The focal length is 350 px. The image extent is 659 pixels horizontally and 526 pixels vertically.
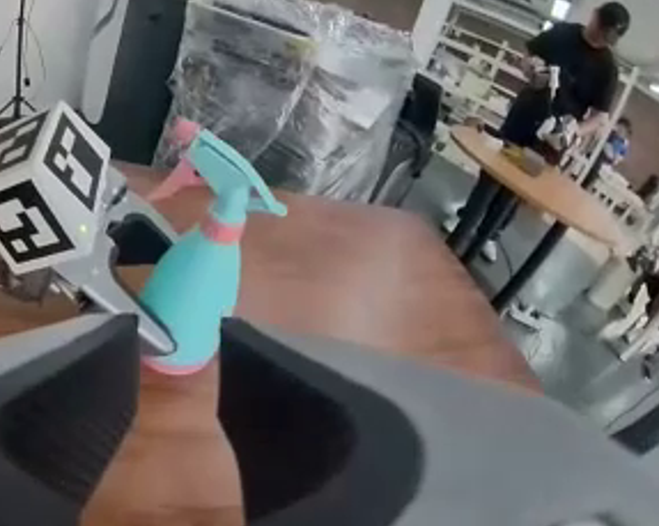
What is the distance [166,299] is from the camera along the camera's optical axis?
0.243 m

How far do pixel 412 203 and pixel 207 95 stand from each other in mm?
2164

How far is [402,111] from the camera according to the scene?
5.113ft

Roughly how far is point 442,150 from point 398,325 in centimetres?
382.6

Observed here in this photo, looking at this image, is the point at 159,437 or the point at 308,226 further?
the point at 308,226

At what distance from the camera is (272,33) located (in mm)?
580

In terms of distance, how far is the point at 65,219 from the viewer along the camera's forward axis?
0.146 metres

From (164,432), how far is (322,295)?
277 mm

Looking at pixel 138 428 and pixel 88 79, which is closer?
pixel 138 428

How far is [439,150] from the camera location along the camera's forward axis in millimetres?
3973

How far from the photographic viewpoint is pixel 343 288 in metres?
0.545

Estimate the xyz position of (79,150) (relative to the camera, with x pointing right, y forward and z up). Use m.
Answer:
(-0.147, 0.164, 0.061)

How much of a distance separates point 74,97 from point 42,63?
0.920 ft

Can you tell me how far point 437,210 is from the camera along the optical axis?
2.774 meters

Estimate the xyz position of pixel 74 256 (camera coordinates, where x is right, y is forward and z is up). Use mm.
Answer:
(-136, 160, -5)

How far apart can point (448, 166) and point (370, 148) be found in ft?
10.388

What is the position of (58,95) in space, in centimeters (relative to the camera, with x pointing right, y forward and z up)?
(-124.8, 116.0, 74.3)

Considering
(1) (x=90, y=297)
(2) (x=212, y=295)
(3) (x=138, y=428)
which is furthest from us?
(3) (x=138, y=428)

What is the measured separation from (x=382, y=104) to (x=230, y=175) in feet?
2.192

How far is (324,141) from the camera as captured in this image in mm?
761

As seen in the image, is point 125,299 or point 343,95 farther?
point 343,95

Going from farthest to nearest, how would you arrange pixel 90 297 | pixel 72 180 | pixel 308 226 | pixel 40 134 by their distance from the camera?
pixel 308 226
pixel 90 297
pixel 72 180
pixel 40 134

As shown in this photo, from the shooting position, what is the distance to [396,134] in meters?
1.480
